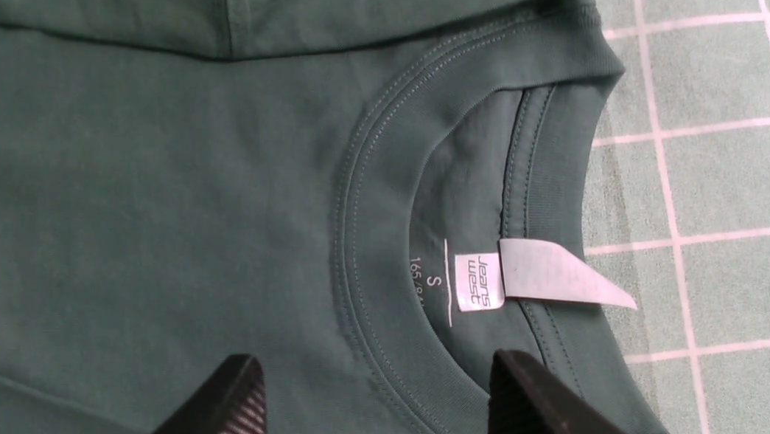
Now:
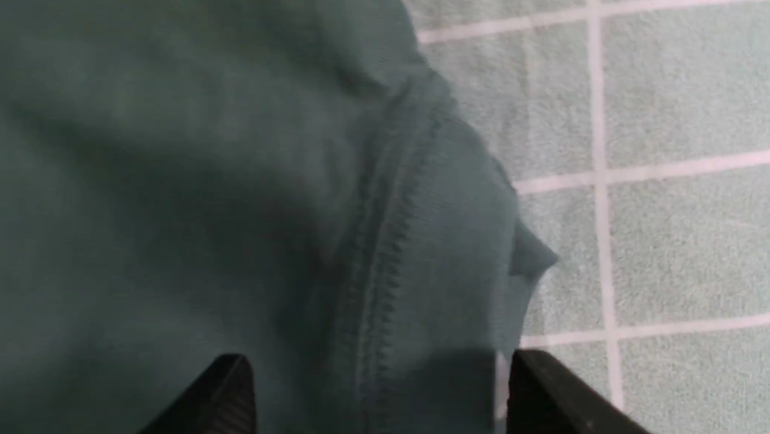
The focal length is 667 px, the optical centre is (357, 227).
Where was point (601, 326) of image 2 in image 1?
[648, 134]
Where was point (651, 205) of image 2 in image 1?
[674, 58]
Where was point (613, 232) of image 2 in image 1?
[651, 73]
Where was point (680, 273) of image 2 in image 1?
[696, 101]
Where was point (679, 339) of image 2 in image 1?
[700, 144]
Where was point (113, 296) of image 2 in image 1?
[331, 86]
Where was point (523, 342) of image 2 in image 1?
[597, 144]
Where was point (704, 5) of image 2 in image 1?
out of view
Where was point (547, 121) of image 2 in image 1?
[604, 3]
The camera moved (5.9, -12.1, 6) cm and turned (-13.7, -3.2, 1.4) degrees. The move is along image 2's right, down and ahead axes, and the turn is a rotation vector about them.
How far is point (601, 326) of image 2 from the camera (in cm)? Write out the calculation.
Match in image 1: (648, 134)
Lens distortion: small
Without the rotation = (648, 134) rotated by (13.7, 3.2, -1.4) degrees = (711, -51)
Parallax in y = -51 - 326 = -377 px
Pixels from centre = -51 - 227 = -278 px
Depth = (focal length × move down - pixels from centre × move ahead) / parallax = (667 × (-12.1) - (-278) × 6) / (-377) = (-8070.7 - (-1668)) / (-377) = -6402.7 / (-377) = 17.0 cm
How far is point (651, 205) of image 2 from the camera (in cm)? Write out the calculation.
Match in image 1: (674, 58)
Lens distortion: small
Without the rotation = (674, 58) rotated by (13.7, 3.2, -1.4) degrees = (749, -145)
Parallax in y = -145 - 205 = -350 px
Pixels from centre = -145 - 227 = -372 px
Depth = (focal length × move down - pixels from centre × move ahead) / parallax = (667 × (-12.1) - (-372) × 6) / (-350) = (-8070.7 - (-2232)) / (-350) = -5838.7 / (-350) = 16.7 cm
